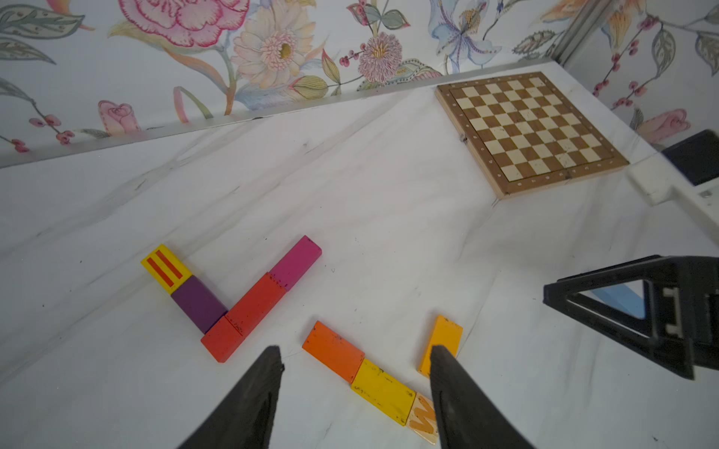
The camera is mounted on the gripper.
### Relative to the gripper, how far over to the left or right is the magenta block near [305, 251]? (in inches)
2.4in to the left

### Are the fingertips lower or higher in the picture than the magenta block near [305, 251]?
lower

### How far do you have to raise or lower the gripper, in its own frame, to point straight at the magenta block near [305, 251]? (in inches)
3.3in down

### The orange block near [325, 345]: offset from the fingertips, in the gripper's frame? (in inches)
1.2in to the left; 5.4in down; 4.5in forward

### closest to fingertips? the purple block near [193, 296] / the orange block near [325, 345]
the orange block

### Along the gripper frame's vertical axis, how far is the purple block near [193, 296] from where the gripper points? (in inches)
4.2in down

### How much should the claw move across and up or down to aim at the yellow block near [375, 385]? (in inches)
0.7in to the right; 6.2in down

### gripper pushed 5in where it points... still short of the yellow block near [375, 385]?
nope

